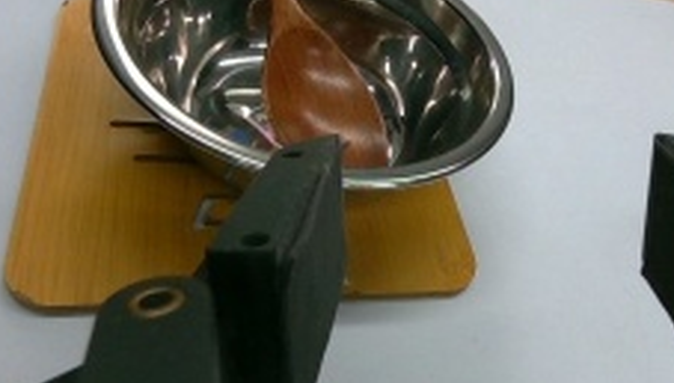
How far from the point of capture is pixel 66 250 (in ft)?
0.641

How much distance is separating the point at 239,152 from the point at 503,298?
0.356 feet

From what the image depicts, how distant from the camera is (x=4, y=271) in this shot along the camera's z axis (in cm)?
18.9

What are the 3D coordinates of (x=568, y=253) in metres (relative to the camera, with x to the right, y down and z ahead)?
(0.090, 0.025, 0.243)

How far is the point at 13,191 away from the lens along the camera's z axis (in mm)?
208

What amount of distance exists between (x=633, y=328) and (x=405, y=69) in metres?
0.132

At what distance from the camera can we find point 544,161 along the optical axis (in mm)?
276

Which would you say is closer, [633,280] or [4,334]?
[4,334]

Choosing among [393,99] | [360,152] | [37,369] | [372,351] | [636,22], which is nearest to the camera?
[37,369]

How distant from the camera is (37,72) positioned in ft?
0.790

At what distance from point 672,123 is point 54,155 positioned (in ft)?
0.949

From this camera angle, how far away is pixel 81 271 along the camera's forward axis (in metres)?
0.193

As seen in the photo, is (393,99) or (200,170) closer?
(200,170)

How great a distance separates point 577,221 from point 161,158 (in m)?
0.160

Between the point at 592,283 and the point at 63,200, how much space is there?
182mm

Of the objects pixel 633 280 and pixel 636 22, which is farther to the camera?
pixel 636 22

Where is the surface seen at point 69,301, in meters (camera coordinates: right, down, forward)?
(-0.069, 0.028, 0.186)

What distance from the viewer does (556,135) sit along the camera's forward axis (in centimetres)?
29.1

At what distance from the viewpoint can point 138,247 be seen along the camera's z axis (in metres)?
0.201

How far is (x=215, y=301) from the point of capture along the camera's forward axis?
7.4cm

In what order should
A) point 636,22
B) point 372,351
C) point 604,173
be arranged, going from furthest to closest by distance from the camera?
point 636,22
point 604,173
point 372,351

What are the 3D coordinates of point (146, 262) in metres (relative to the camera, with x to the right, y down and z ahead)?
(-0.053, 0.020, 0.199)

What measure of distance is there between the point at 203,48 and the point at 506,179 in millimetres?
129
